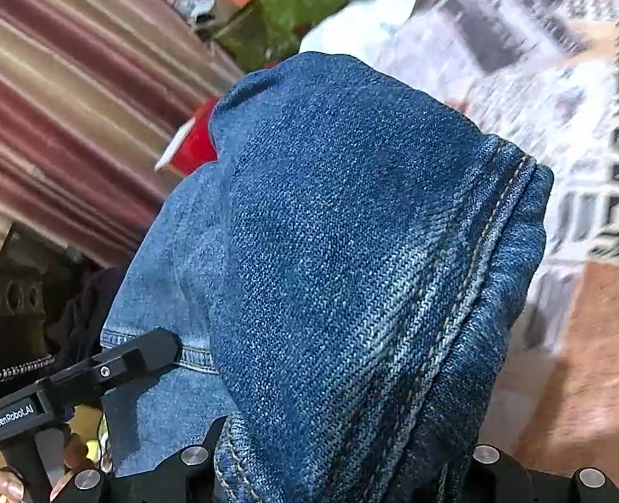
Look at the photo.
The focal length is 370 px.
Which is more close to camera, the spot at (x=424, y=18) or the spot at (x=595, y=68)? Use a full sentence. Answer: Between the spot at (x=424, y=18) and the spot at (x=595, y=68), the one closer to the camera is the spot at (x=595, y=68).
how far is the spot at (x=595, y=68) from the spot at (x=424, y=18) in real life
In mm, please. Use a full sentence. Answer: The segment joining the spot at (x=424, y=18) and the spot at (x=595, y=68) has a length of 294 millimetres.
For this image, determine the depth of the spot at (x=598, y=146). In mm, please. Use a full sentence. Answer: The spot at (x=598, y=146) sits 230 millimetres from the camera.
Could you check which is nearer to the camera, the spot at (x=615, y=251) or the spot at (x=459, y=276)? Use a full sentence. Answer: From the camera's viewpoint, the closer of the spot at (x=615, y=251) and the spot at (x=459, y=276) is the spot at (x=459, y=276).
